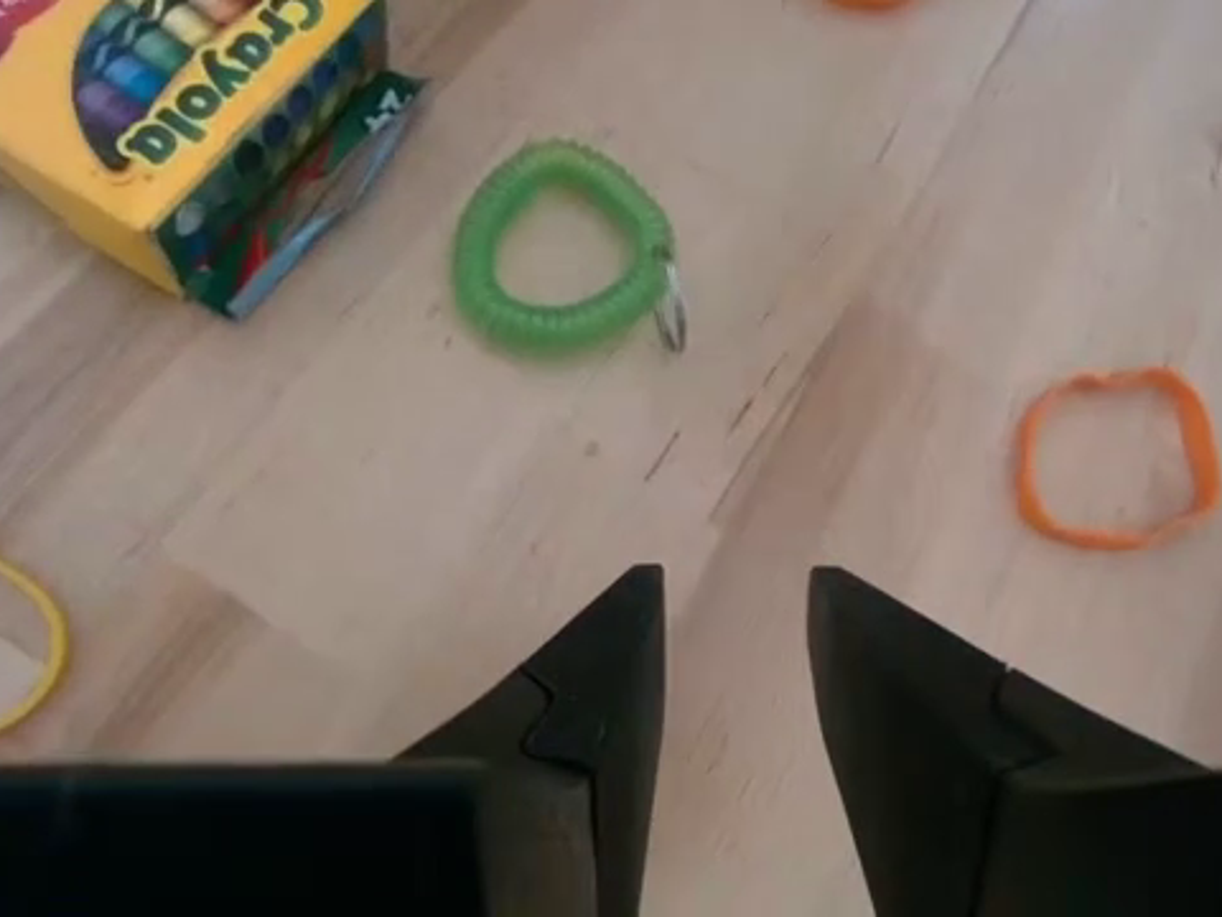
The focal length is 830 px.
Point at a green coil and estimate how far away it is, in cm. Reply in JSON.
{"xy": [543, 329], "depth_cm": 18.0}
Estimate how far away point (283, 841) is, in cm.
3.5
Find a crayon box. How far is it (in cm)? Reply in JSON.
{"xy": [192, 118], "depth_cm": 15.1}
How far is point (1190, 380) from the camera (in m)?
0.231
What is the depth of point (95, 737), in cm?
14.4
